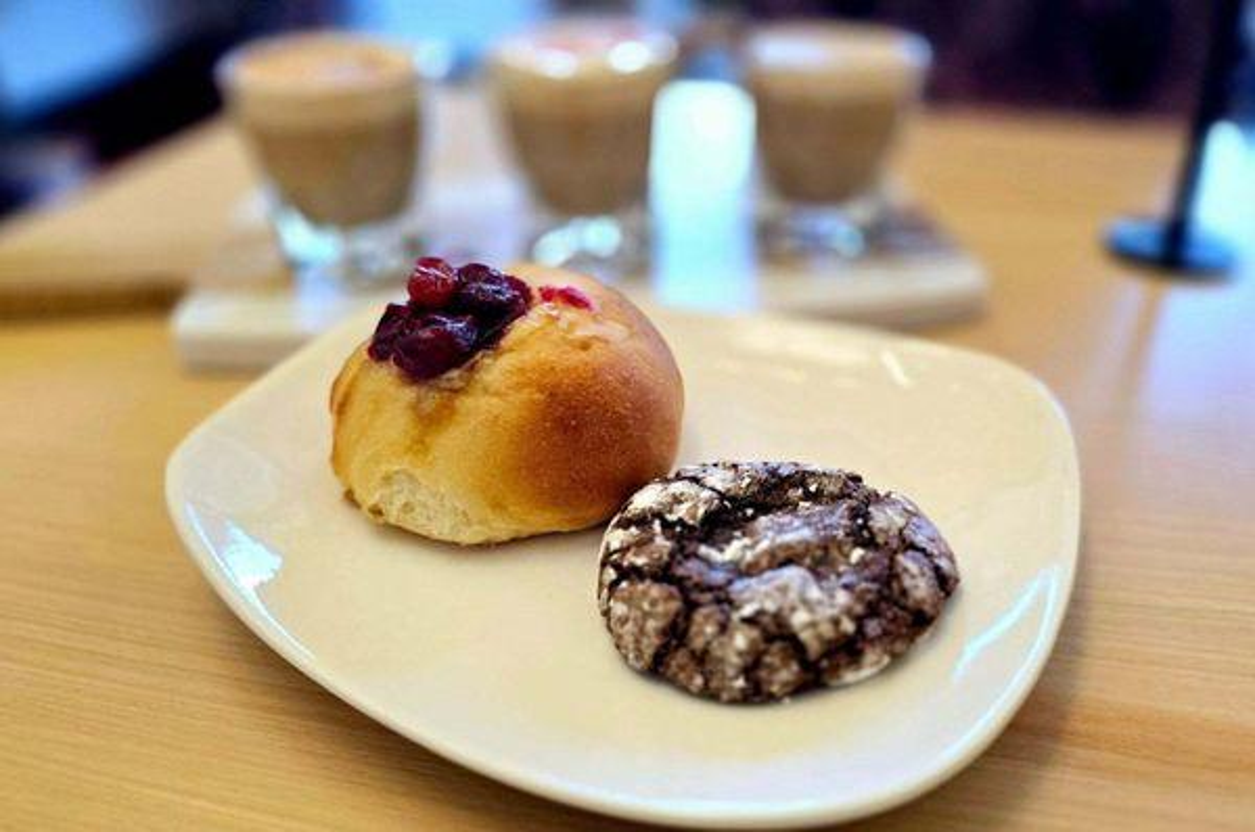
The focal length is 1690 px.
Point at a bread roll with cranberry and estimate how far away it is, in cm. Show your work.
Position in the image: (503, 404)
Edge pixels: (335, 433), (678, 379)
Size in the image = √((678 − 335)² + (433 − 379)²) = 347 px
True size ≈ 8.4 cm
Distance from the camera = focal length × true size / size in the image = 1690 × 8.4 / 347 = 40.9 cm
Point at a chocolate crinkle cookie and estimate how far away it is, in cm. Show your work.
Position in the image: (770, 580)
Edge pixels: (599, 584), (954, 575)
Size in the image = √((954 − 599)² + (584 − 575)²) = 355 px
True size ≈ 7.8 cm
Distance from the camera = focal length × true size / size in the image = 1690 × 7.8 / 355 = 37.1 cm
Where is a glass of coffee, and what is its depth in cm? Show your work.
Position in the image: (584, 132)
Edge pixels: (578, 19), (592, 270)
Size in the image = √((592 − 578)² + (270 − 19)²) = 251 px
True size ≈ 8.2 cm
Distance from the camera = focal length × true size / size in the image = 1690 × 8.2 / 251 = 55.2 cm
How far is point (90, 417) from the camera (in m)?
0.489
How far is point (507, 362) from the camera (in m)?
0.408
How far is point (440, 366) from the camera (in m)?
0.408
